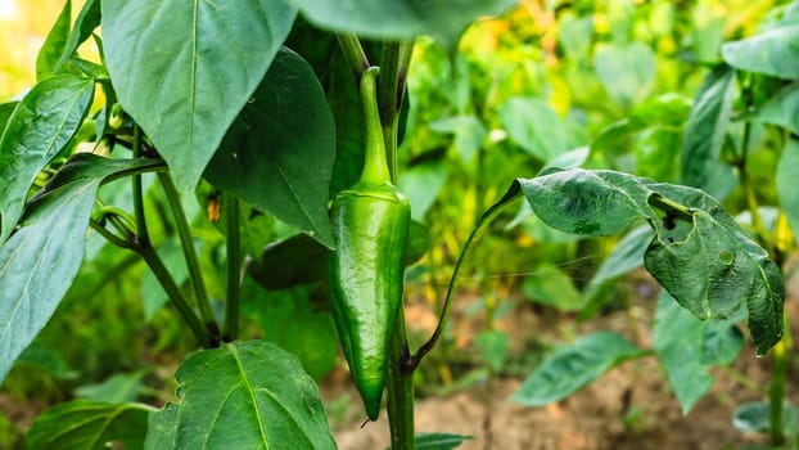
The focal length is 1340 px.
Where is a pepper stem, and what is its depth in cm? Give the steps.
Pixel: (373, 131)
Edges: (369, 68), (377, 183)
Apparent size = √((377 − 369)² + (183 − 68)²) = 115 px
Actual size ≈ 4.7 cm
Distance = focal length × actual size ÷ apparent size = 1340 × 4.7 ÷ 115 = 54.8 cm
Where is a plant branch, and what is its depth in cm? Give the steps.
Pixel: (456, 271)
Edges: (414, 368), (511, 190)
Apparent size = √((511 − 414)² + (368 − 190)²) = 203 px
Actual size ≈ 8.8 cm
Distance = focal length × actual size ÷ apparent size = 1340 × 8.8 ÷ 203 = 58.1 cm
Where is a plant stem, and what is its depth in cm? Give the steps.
Pixel: (189, 253)
Edges: (165, 174), (215, 338)
Apparent size = √((215 − 165)² + (338 − 174)²) = 171 px
Actual size ≈ 8.3 cm
Distance = focal length × actual size ÷ apparent size = 1340 × 8.3 ÷ 171 = 65.0 cm
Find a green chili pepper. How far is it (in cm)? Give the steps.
Pixel: (369, 260)
Edges: (366, 414), (374, 70)
Apparent size = √((374 − 366)² + (414 − 70)²) = 344 px
Actual size ≈ 13.8 cm
Distance = focal length × actual size ÷ apparent size = 1340 × 13.8 ÷ 344 = 53.8 cm
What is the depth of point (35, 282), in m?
0.516
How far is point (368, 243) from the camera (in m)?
0.536
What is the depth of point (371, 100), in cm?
54.8
